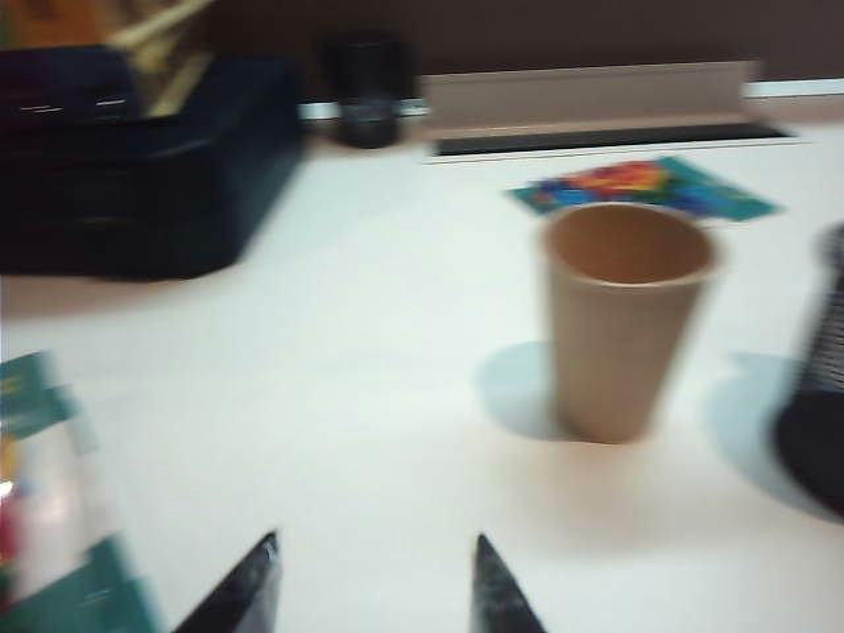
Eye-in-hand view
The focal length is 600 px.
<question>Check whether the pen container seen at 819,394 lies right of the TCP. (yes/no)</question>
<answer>yes</answer>
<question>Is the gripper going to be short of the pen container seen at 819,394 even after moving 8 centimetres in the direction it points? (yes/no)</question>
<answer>yes</answer>
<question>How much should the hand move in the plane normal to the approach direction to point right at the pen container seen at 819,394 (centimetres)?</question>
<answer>16.5 right, then 6.6 down</answer>
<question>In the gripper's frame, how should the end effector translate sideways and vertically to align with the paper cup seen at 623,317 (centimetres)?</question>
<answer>8.1 right, then 3.2 down</answer>
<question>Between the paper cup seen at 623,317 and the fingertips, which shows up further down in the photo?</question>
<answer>the fingertips</answer>
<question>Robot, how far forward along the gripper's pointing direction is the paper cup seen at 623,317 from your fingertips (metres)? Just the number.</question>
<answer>0.137</answer>
